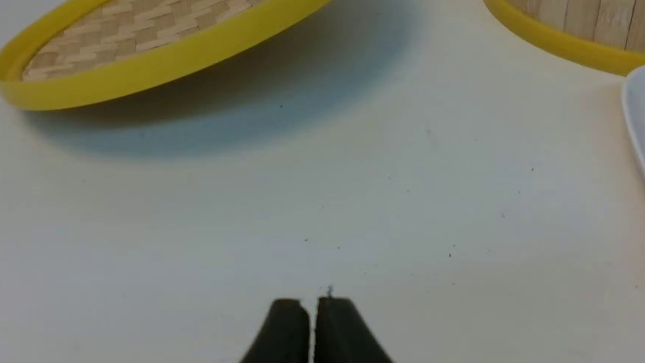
Question: Estimate the distance from the camera to point [290, 256]. Reply in plain English.
Answer: The depth of point [290, 256] is 302 mm.

Question: Estimate the distance from the camera to point [158, 130]. Reply in plain English.
Answer: The depth of point [158, 130] is 382 mm.

Question: Estimate the distance from the camera to point [250, 227]. Reply in plain English.
Answer: The depth of point [250, 227] is 317 mm.

Question: Estimate the distance from the camera to point [213, 10]. Reply in plain English.
Answer: The depth of point [213, 10] is 436 mm.

